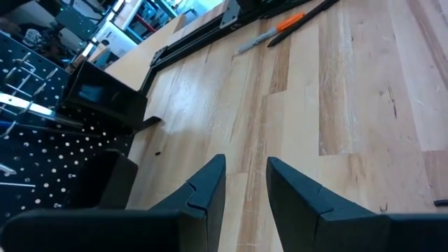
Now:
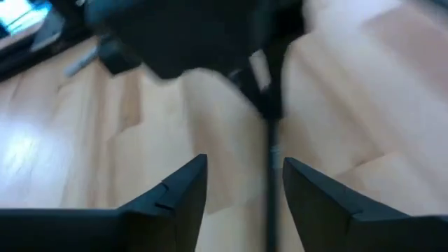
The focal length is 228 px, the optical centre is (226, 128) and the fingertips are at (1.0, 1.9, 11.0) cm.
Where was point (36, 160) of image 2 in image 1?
[217, 106]
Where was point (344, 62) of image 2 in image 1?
out of view
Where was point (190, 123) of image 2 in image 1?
[321, 95]
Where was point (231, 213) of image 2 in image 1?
[337, 159]
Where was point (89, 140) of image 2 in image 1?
[250, 96]
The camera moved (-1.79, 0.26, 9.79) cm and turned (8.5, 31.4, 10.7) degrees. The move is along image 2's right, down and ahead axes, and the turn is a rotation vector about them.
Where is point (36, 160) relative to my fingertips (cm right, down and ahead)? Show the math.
Match in image 1: (217, 106)
Lens distortion: small, but the point shifts too little to triangulate reliably
Depth by eye: about 24.9 cm
Right of the camera: about -21.1 cm
Down from the camera: about 3.6 cm
From the fingertips = (right, down, depth) - fingertips = (-21.1, 3.6, 24.9) - (1.0, 1.9, 11.0) = (-22.1, 1.7, 13.9) cm
Between the fingers? no
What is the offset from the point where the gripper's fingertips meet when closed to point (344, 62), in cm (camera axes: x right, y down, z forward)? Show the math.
Match in image 1: out of view, so can't triangulate
Depth by eye: about 19.0 cm
Right of the camera: about 10.0 cm
Down from the camera: about -5.5 cm
From the fingertips = (right, down, depth) - fingertips = (10.0, -5.5, 19.0) - (1.0, 1.9, 11.0) = (9.0, -7.4, 8.0) cm
Between the fingers? no
